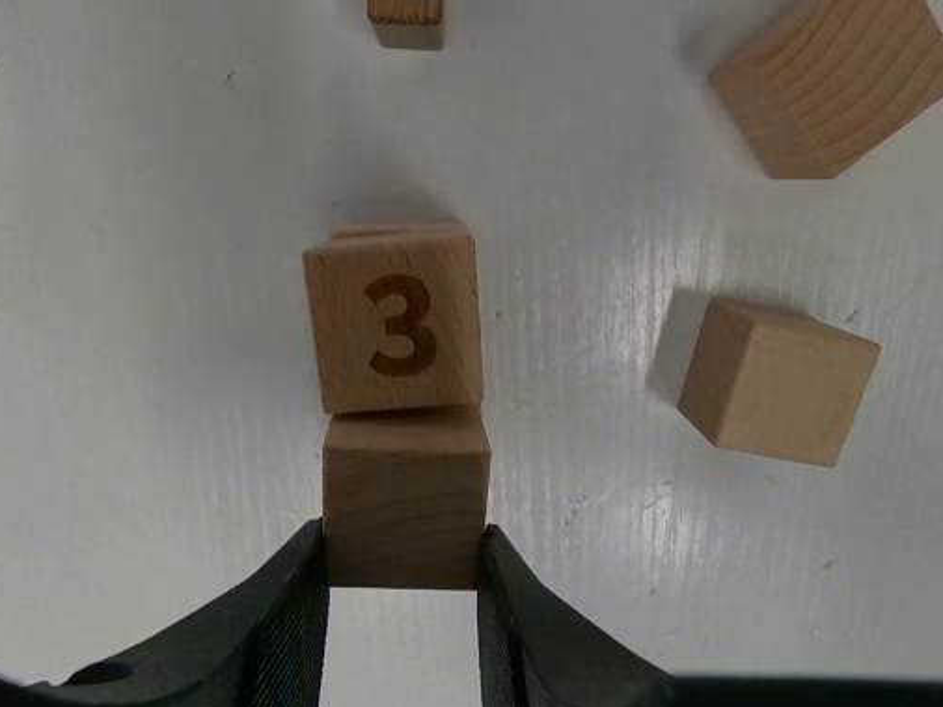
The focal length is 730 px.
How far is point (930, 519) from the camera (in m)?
0.203
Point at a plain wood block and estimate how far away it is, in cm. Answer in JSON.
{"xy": [819, 88], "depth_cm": 14.1}
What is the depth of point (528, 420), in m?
0.196
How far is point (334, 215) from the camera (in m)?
0.179
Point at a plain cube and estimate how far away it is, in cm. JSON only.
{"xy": [409, 471], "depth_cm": 13.0}
